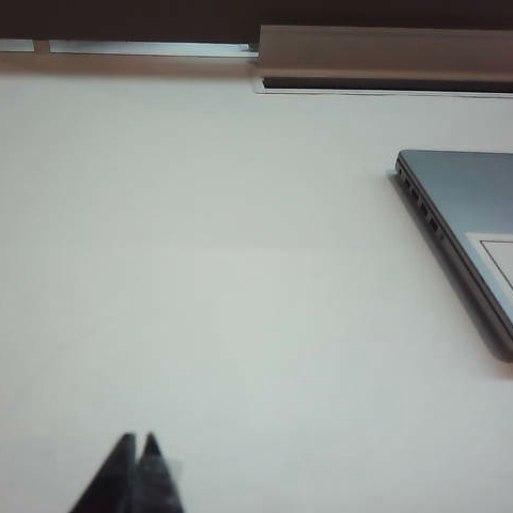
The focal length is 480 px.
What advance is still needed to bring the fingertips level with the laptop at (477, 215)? 26.2 cm along the approach axis.
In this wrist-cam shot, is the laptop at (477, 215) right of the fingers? yep
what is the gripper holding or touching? nothing that i can see
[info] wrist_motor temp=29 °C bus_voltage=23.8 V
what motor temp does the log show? 29 °c
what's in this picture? a mostly empty white table with part of a closed grey laptop at the right edge and the dark tips of a gripper at the bottom left.
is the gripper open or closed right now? it looks closed or nearly closed, with the tips close together.
